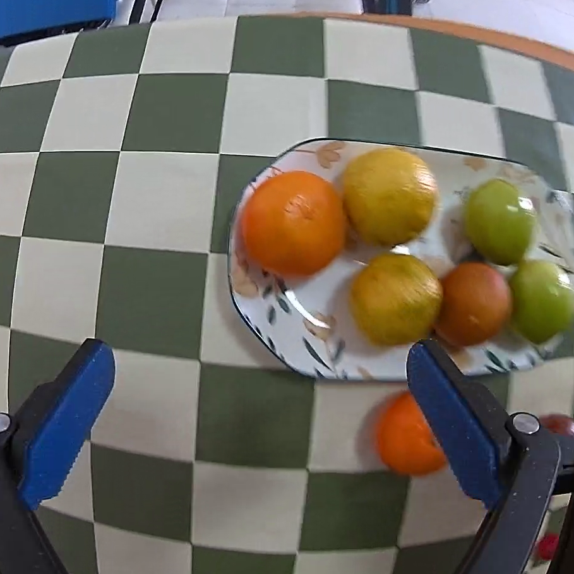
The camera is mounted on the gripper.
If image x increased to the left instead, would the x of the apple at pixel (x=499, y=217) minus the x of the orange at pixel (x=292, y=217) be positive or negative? Negative.
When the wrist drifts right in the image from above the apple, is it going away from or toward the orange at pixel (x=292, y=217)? Away from.
